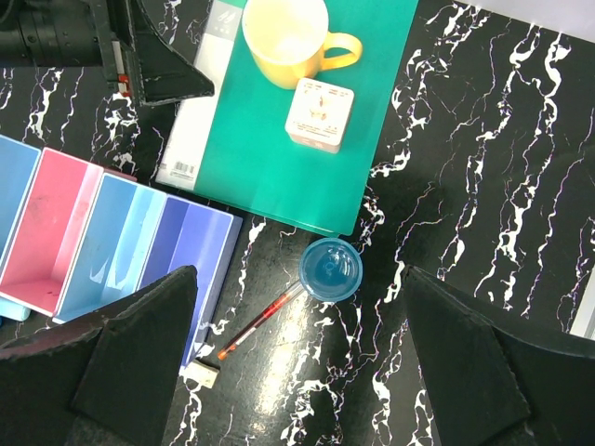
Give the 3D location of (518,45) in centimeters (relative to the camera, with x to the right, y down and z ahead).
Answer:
(25.8, -21.6, 42.8)

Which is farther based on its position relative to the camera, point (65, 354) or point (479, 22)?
point (479, 22)

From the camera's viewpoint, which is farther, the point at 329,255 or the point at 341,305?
the point at 341,305

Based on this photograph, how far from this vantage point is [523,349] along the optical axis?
0.069 meters

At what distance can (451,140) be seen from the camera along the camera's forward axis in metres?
0.431

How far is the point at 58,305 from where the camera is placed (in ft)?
1.256

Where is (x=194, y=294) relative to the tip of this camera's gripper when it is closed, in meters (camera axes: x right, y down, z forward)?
(-0.042, 0.008, 0.001)

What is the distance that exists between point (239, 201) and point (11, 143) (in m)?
0.263

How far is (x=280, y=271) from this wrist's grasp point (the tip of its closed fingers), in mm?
296

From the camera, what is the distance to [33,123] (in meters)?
0.469

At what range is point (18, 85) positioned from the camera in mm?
472

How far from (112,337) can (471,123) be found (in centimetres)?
45.0

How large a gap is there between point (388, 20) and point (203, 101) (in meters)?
0.248

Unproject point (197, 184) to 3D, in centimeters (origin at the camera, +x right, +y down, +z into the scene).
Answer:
(-12.8, -5.3, 44.9)

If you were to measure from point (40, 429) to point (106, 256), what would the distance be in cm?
42.0

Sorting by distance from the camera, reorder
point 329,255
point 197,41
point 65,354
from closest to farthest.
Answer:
point 65,354
point 329,255
point 197,41

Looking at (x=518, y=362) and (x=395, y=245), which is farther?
(x=395, y=245)

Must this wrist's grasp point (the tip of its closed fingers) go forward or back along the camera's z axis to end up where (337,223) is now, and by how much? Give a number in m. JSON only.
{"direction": "forward", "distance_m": 0.289}

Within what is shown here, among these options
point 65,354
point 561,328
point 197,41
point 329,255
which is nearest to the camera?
point 65,354

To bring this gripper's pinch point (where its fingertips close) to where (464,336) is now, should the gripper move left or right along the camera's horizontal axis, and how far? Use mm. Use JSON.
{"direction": "right", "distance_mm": 44}

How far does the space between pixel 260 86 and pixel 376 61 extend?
0.471ft

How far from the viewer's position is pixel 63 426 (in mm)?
68

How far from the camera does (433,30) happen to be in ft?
1.429

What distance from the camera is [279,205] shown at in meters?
0.442

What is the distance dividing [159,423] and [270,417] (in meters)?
0.369

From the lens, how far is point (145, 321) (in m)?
0.102

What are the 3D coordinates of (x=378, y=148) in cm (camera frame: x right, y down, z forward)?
(9.3, -9.5, 43.7)
